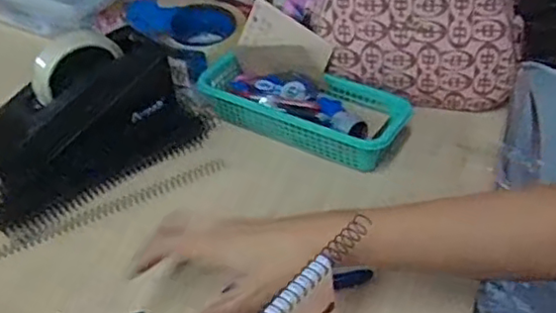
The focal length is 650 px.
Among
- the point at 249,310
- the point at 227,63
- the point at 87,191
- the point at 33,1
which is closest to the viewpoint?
the point at 249,310

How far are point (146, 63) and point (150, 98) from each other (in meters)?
0.04

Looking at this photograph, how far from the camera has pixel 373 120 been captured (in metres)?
0.70

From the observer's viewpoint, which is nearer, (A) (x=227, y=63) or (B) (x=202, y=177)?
(B) (x=202, y=177)

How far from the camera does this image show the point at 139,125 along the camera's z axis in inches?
28.30

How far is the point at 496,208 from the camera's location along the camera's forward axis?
467 millimetres

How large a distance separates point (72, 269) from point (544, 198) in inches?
15.95

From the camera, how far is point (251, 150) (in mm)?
715

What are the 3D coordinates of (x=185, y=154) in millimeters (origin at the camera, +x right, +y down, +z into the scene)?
(-100, -2, 710)

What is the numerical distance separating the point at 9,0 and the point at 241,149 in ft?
1.41

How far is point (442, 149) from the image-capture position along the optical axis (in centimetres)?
68.6

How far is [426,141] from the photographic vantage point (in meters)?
0.68

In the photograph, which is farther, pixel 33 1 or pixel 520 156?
pixel 33 1

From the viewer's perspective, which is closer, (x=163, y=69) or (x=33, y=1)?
(x=163, y=69)

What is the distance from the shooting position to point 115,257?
58.9cm

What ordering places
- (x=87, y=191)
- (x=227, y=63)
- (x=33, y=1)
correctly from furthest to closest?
(x=33, y=1) → (x=227, y=63) → (x=87, y=191)

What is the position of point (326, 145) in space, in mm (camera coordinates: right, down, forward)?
(51, -12, 668)

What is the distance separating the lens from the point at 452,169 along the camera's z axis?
0.67 meters

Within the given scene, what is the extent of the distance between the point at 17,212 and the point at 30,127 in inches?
3.27

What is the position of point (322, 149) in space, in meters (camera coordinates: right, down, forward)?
(0.047, -0.008, 0.685)

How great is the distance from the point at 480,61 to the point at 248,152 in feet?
0.88

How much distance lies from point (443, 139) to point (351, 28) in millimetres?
155

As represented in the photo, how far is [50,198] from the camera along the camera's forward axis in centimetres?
64.9
